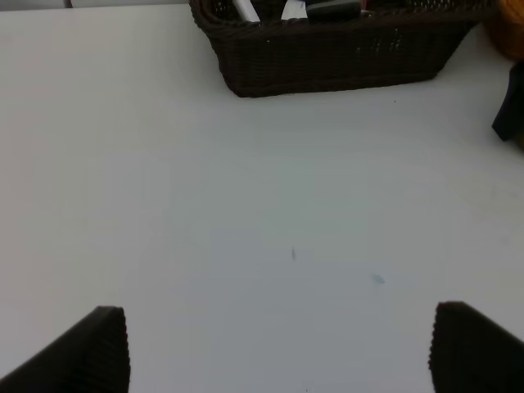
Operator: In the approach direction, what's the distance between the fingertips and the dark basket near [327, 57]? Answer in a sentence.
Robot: Along the tool axis, the dark basket near [327, 57] sits beyond the tool tip by 12.8 in.
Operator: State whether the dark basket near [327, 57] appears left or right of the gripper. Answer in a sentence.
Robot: Relative to the end effector, the dark basket near [327, 57] falls on the right.
